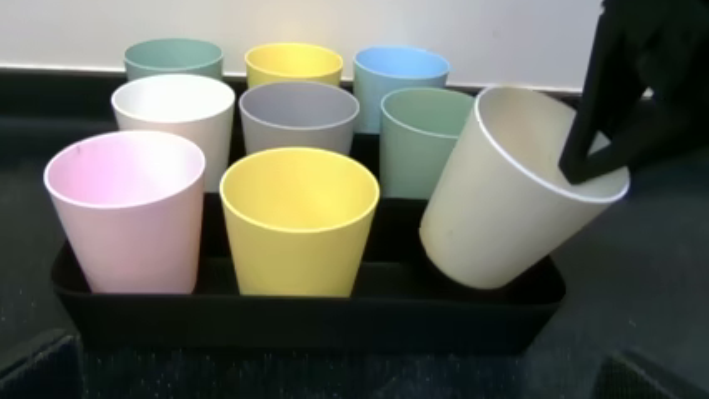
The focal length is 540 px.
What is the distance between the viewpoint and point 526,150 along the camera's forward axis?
278 mm

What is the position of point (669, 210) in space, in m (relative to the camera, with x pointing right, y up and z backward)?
(0.247, -0.009, -0.445)

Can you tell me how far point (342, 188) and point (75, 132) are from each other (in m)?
0.30

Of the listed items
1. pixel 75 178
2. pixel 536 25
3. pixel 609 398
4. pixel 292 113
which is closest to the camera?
pixel 609 398

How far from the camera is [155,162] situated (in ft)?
0.90

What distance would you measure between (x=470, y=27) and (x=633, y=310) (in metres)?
0.26

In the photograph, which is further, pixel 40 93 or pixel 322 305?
pixel 40 93

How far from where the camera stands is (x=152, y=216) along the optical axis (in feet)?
0.77

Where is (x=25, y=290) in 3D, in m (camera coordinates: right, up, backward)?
(-0.191, -0.053, -0.296)

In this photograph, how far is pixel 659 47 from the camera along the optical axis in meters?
0.20

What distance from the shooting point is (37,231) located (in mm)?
341

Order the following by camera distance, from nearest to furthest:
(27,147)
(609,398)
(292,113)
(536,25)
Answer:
(609,398)
(292,113)
(27,147)
(536,25)

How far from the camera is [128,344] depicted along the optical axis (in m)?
0.26

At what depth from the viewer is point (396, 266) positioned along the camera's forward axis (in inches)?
13.46

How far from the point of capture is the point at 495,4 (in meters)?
0.46

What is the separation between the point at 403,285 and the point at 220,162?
13.9 centimetres

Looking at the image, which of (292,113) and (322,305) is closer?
(322,305)

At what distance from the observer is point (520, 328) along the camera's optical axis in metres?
0.28

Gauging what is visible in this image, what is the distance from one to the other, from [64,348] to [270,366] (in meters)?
0.19

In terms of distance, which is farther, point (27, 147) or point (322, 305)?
point (27, 147)

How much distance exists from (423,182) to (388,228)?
0.118 ft

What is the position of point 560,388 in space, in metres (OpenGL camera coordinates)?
(0.103, -0.096, -0.280)

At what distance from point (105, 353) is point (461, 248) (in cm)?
18.8
